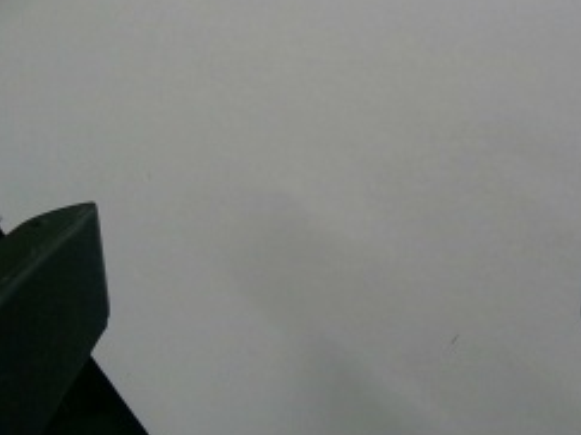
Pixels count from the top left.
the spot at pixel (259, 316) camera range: 20.4 centimeters
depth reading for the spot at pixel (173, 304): 21.4 centimeters
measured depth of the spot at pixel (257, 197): 23.3 centimeters
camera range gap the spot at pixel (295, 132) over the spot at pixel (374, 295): 4.8 centimeters
